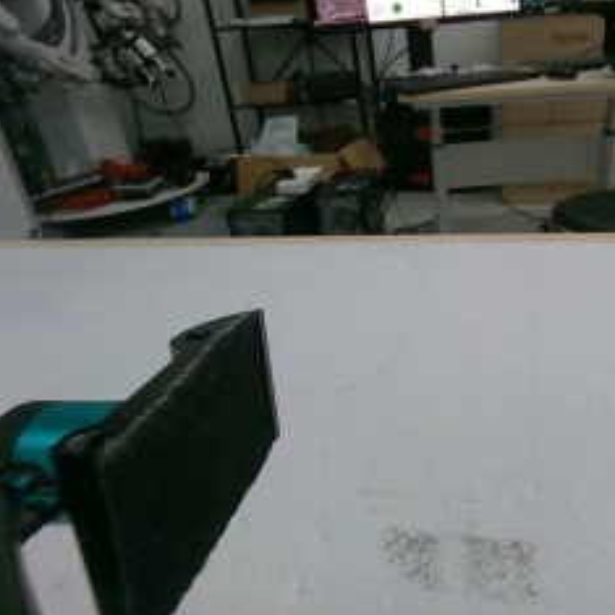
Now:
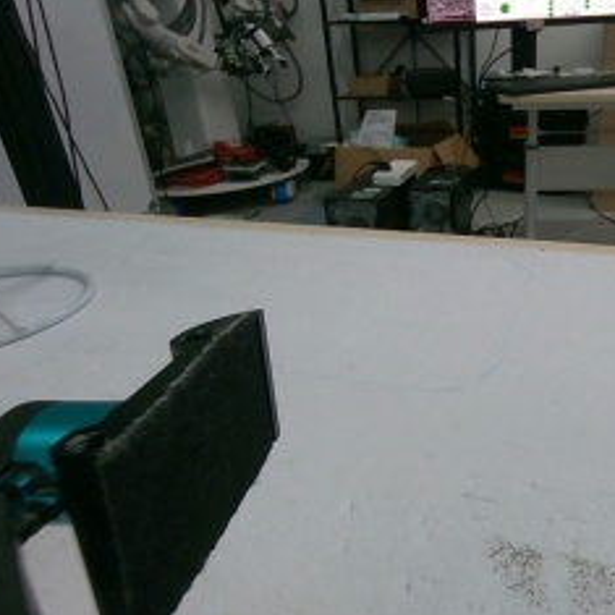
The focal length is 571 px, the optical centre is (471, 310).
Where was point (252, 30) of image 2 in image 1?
[132, 38]
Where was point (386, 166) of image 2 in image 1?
[290, 174]
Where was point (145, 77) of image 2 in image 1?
[11, 93]
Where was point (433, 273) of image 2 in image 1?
[328, 274]
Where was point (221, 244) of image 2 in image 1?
[99, 264]
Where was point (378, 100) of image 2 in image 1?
[277, 108]
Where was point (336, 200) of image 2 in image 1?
[239, 212]
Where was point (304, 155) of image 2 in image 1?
[203, 169]
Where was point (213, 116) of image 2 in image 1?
[96, 133]
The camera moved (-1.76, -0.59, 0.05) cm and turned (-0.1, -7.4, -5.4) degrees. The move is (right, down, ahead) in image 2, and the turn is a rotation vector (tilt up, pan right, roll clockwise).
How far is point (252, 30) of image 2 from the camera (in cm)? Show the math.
In image 1: (132, 38)
Lens distortion: small
Without the rotation = (132, 38) rotated by (0.1, 7.4, 5.4) degrees = (250, 28)
Shift in x = 250 - 252 = -2 px, too small to triangulate
Estimated depth ≈ 273.6 cm
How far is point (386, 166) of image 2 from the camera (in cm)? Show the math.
In image 1: (290, 174)
Lens distortion: small
Without the rotation = (290, 174) rotated by (0.1, 7.4, 5.4) degrees = (381, 165)
Shift in x = 381 - 386 = -5 px, too small to triangulate
Estimated depth ≈ 187.4 cm
